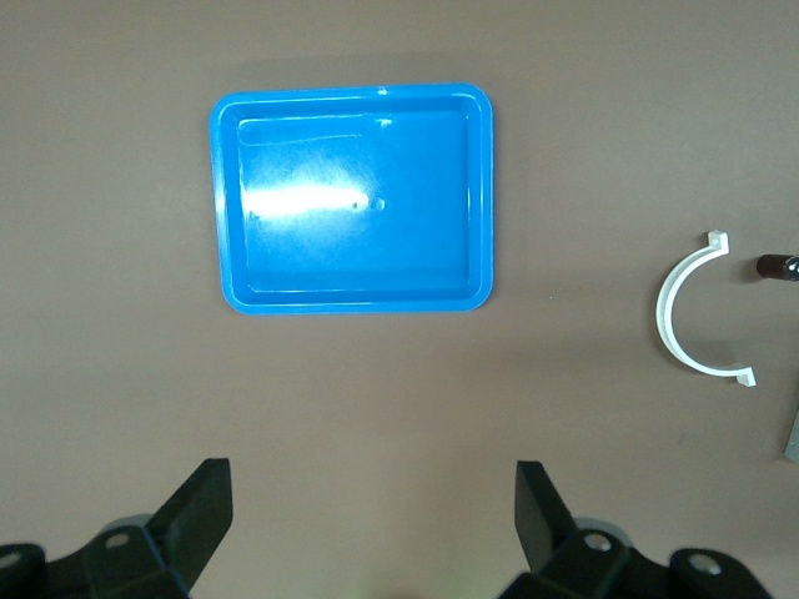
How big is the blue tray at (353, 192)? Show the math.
True size ≈ 33.1 cm
Edges: (217, 203), (492, 195)
Apparent size = √((492 − 217)² + (203 − 195)²) = 275 px
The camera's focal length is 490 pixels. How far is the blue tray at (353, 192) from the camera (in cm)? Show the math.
Depth = focal length × true size / apparent size = 490 × 33.1 / 275 = 59.0 cm
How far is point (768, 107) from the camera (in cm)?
56.8
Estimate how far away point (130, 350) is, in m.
0.64
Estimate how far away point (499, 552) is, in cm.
66.7
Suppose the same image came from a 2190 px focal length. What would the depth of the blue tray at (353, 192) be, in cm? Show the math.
Depth = focal length × true size / apparent size = 2190 × 33.1 / 275 = 263.6 cm
